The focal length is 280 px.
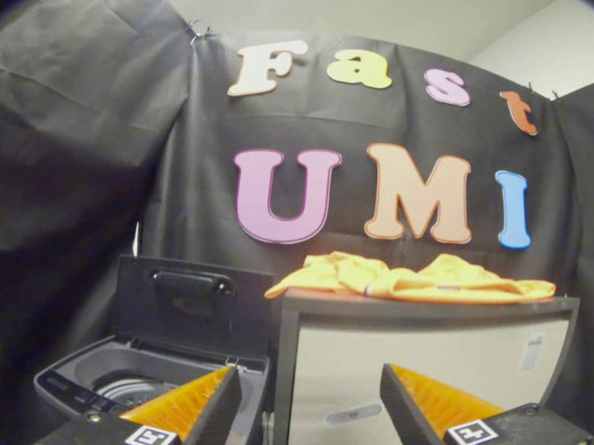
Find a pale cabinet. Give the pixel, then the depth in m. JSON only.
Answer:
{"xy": [477, 354], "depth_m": 0.214}

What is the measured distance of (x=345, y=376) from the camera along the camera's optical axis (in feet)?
0.718

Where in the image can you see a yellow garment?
(408, 278)

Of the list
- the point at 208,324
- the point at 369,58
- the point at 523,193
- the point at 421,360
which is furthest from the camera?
the point at 369,58

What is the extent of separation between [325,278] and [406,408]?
213 millimetres

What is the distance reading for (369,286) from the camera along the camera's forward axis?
0.791 ft

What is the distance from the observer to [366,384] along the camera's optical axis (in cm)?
21.6

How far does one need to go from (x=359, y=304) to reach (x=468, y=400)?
148 mm

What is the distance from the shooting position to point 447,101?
846 millimetres

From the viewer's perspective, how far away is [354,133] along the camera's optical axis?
82.5cm

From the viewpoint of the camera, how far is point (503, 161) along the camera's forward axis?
2.591 feet

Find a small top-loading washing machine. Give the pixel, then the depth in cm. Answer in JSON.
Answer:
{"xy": [144, 380], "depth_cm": 45.5}

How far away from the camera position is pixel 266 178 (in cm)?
83.0

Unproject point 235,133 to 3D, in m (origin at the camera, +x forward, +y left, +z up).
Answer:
(0.846, 0.197, 0.328)

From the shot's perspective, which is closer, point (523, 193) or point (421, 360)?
point (421, 360)

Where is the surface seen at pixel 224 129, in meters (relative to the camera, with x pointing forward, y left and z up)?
(0.846, 0.235, 0.345)

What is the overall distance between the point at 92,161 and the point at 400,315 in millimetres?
691

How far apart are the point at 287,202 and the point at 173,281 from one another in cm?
42.3

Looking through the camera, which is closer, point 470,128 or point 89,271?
point 89,271

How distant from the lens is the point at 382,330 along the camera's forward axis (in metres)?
0.224
